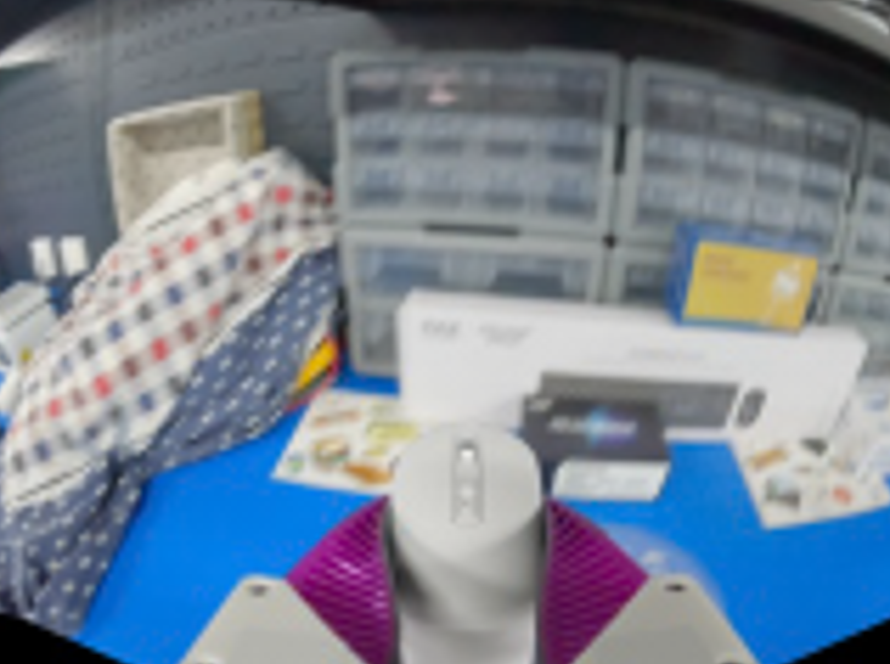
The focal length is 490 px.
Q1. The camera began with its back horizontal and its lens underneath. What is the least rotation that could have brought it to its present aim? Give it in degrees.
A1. 60

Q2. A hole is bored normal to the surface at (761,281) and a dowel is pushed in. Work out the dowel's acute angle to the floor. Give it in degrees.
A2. 1

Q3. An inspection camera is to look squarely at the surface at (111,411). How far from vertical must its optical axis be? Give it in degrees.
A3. 88

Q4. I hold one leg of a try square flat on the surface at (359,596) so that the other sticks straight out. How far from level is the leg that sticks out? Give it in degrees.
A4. 67

